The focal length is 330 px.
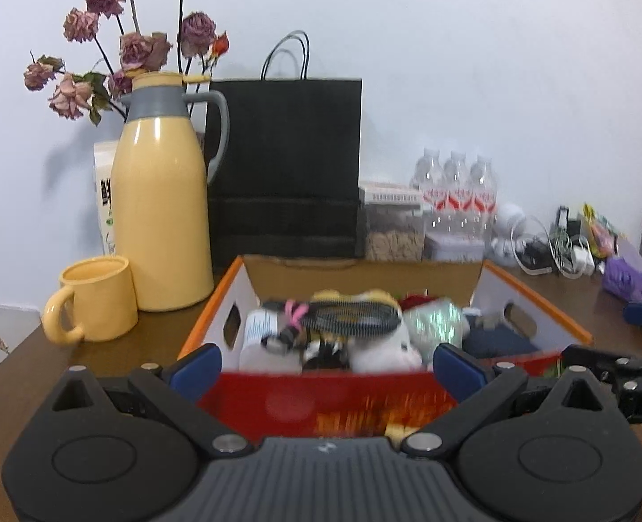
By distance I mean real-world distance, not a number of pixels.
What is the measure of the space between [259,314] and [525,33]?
0.859 m

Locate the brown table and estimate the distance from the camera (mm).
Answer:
(108, 357), 294 mm

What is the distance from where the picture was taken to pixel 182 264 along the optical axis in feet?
1.329

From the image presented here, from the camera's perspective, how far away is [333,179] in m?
0.522

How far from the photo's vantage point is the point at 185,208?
394 mm

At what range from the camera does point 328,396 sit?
0.646 feet

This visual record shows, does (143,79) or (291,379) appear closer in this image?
(291,379)

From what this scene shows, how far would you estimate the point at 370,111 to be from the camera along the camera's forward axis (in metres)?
0.603

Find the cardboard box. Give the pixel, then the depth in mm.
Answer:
[330, 400], 198 mm

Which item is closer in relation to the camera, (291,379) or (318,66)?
(291,379)

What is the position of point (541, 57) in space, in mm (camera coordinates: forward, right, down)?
(573, 543, -506)

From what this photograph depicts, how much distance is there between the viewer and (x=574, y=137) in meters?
0.639

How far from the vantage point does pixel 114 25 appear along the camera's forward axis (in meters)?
0.479

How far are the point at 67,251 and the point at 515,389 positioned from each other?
2.781 feet

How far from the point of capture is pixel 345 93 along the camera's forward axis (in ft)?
1.573

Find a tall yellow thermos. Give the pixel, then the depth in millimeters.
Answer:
(161, 202), 371 millimeters

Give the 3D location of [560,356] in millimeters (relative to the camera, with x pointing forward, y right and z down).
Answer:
(203, 186, 75)

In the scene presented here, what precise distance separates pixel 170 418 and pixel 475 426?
70 mm

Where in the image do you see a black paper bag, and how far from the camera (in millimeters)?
(286, 167), 517 millimeters

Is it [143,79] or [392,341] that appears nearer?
[392,341]

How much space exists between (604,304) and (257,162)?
668mm

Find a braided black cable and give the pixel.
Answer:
(353,315)

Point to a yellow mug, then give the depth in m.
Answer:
(94, 297), 0.306 m
